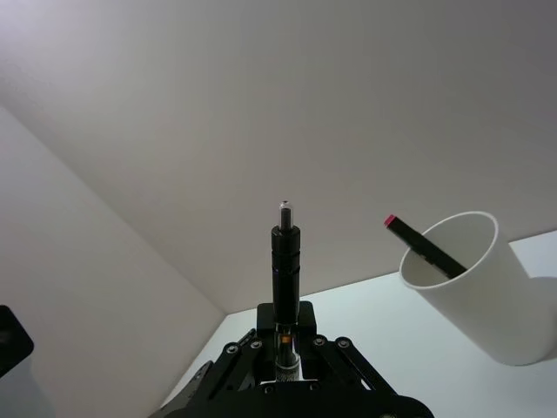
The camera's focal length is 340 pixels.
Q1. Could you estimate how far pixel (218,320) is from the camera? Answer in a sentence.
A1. Measured from the camera, pixel (218,320) is 90.9 centimeters away.

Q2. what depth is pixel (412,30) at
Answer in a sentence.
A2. The estimated depth of pixel (412,30) from the camera is 31.7 centimeters.

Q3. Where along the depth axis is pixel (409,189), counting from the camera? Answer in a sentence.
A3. Pixel (409,189) is at a depth of 42.9 centimeters.

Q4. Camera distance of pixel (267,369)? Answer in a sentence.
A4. From the viewpoint of this photo, pixel (267,369) is 14.5 centimeters away.

